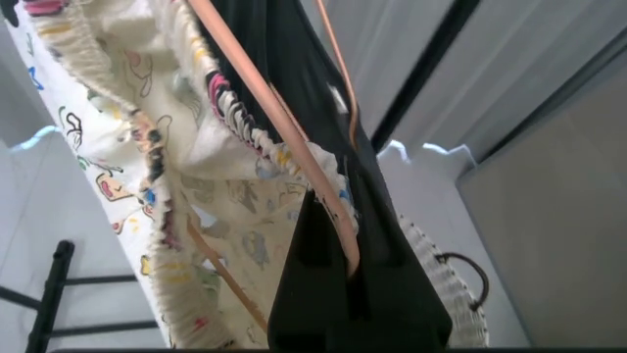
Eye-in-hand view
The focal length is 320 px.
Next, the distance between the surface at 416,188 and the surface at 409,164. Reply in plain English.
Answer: roughly 0.4 feet
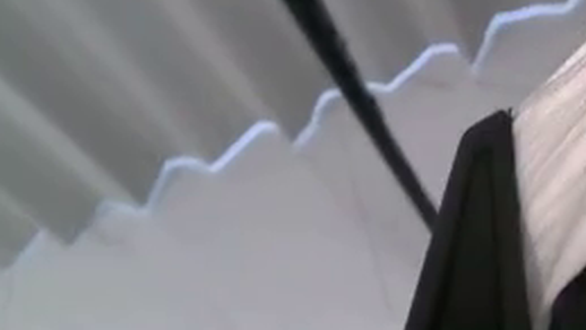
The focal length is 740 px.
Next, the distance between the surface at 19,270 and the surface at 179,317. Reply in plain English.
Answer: roughly 1.5 feet
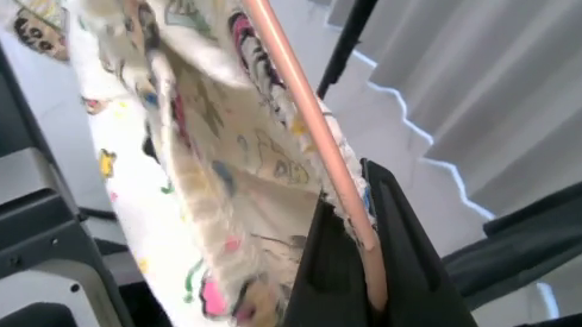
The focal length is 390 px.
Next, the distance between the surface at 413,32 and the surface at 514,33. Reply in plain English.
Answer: roughly 1.3 feet
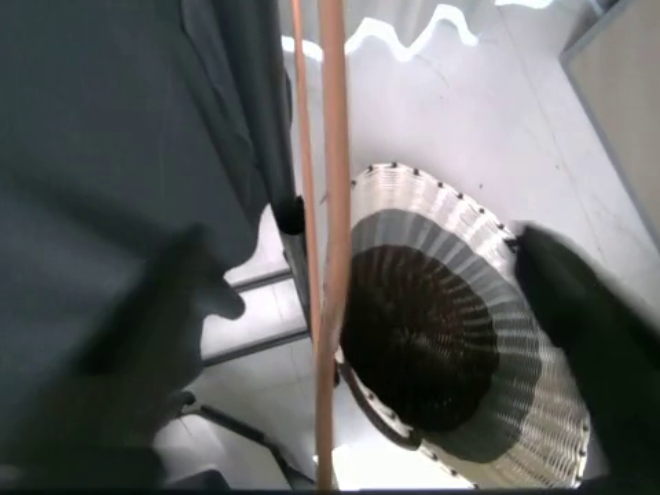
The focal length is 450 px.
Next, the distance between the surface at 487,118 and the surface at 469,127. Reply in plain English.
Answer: roughly 0.2 feet
